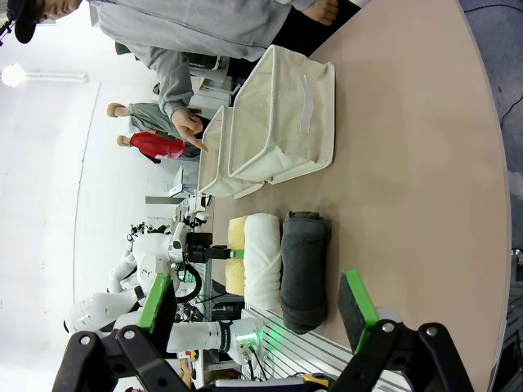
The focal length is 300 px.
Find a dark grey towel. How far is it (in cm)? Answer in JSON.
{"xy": [306, 232], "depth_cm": 48.5}
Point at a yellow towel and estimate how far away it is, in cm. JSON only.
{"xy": [234, 271], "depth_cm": 80.7}
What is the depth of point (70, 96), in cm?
484.1
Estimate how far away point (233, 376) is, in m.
2.177
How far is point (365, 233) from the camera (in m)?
0.430
